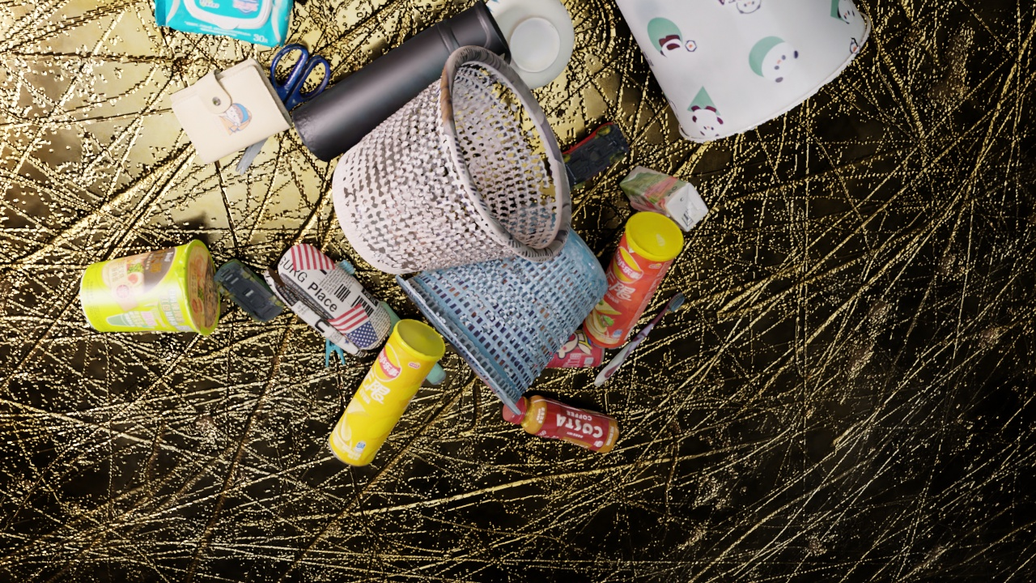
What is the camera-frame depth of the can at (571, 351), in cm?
104.2
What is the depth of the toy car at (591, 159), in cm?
94.5
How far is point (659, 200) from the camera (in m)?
0.918
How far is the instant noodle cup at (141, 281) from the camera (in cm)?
85.7
